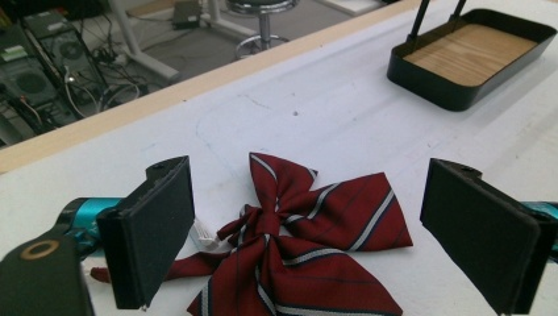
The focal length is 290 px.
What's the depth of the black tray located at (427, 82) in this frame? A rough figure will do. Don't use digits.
twenty-nine centimetres

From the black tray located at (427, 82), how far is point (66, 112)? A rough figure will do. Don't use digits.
one hundred thirty-nine centimetres

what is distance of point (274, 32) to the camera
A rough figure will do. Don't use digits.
one hundred eighty-five centimetres

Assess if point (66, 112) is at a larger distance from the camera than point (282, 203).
yes

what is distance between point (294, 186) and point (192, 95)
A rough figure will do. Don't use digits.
twenty centimetres

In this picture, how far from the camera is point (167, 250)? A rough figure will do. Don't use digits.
eight centimetres

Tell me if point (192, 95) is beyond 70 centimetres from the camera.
no

